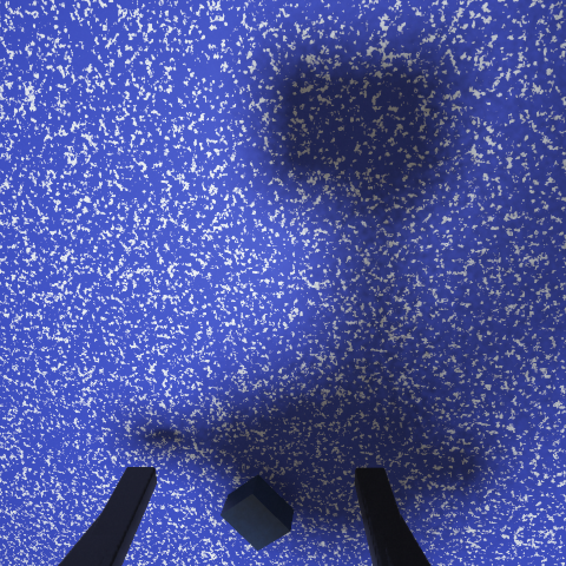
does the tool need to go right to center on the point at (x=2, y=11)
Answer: no
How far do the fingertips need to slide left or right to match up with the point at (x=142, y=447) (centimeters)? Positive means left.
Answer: +5
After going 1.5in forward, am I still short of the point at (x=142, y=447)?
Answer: no
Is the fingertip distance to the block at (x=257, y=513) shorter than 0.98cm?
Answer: no
